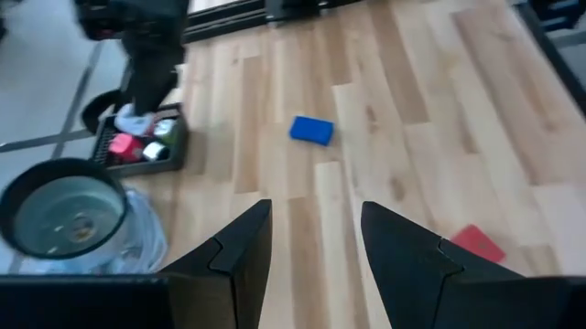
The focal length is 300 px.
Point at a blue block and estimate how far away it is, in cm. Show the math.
Position in the image: (312, 129)
Edges: (292, 125), (332, 134)
Size in pixels = √((332 − 292)² + (134 − 125)²) = 41 px
Physical size ≈ 6.3 cm
Depth = focal length × physical size / size in pixels = 300 × 6.3 / 41 = 46.1 cm
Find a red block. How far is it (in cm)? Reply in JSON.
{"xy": [471, 238], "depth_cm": 32.7}
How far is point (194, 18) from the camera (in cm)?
65.1
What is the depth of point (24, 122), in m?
2.036
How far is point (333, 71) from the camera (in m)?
0.517
